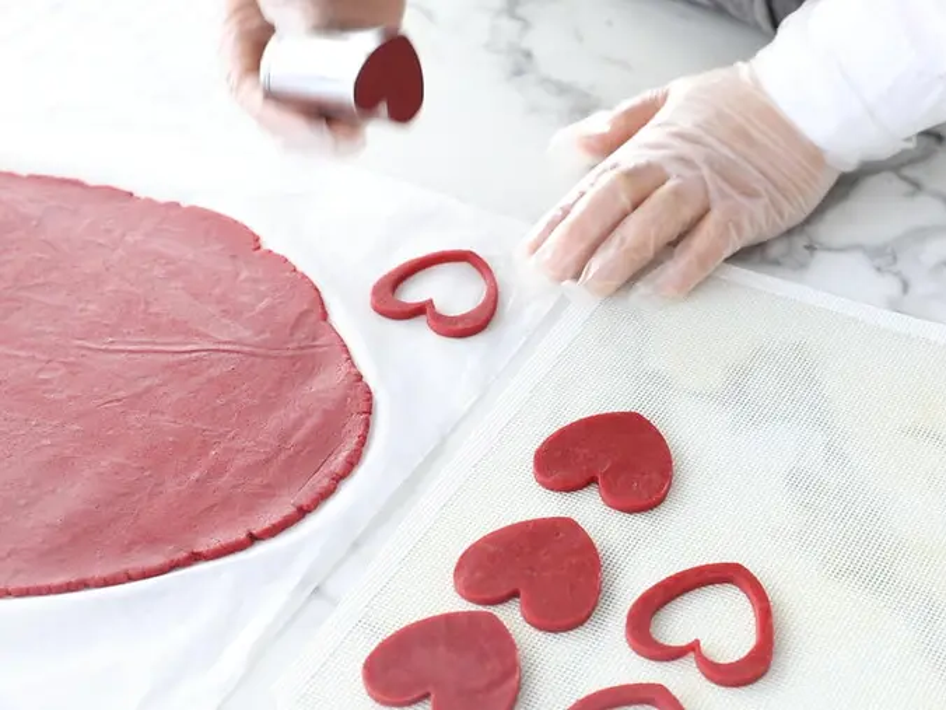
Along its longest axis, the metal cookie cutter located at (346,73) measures 0.076 meters.
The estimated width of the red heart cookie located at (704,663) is 0.061 meters.
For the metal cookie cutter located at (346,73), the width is 0.040 meters.
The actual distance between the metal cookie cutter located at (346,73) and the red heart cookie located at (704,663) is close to 0.317 meters.
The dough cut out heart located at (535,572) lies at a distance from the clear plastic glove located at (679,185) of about 0.240 meters.
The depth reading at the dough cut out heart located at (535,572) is 0.811 meters.
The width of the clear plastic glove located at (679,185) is 0.095 meters.
